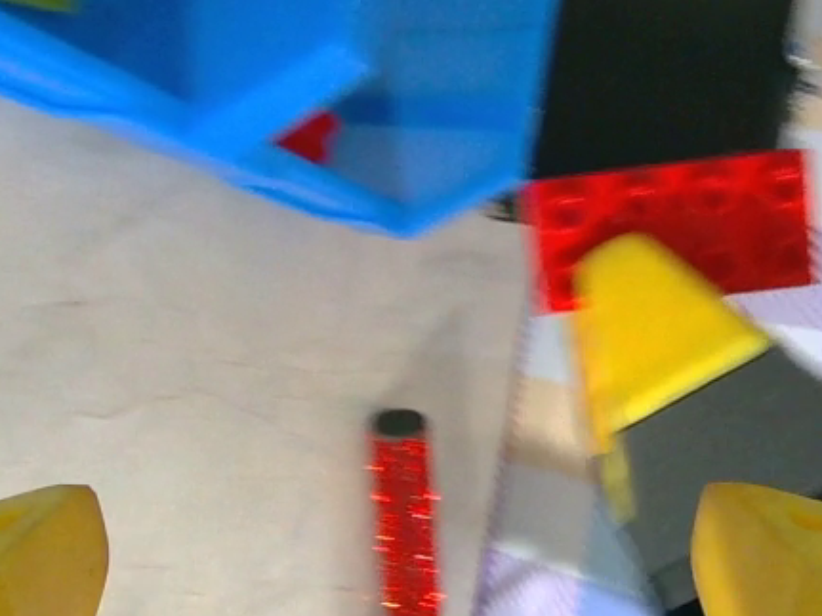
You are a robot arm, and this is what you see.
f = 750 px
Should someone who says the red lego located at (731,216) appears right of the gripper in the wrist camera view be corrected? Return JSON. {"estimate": "no"}
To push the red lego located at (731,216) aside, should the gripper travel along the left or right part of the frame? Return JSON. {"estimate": "right"}
